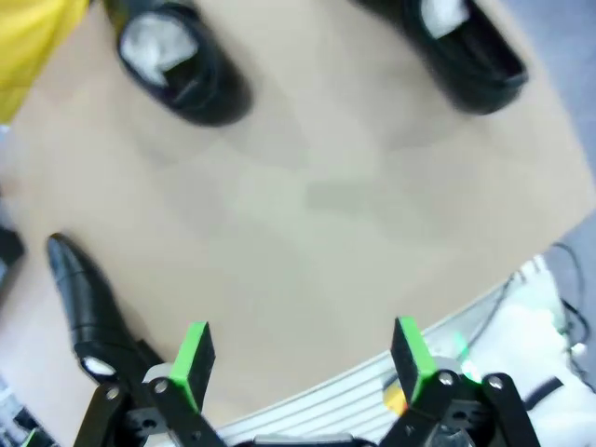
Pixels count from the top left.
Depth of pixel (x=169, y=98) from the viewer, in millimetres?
Approx. 256 mm.

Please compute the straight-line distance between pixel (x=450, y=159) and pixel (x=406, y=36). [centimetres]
Approx. 13.3 cm.

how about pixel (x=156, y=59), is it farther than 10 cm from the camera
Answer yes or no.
Yes.

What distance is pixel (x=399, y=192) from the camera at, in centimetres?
Approx. 33.1 cm.

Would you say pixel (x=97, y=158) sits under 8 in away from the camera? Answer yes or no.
No.

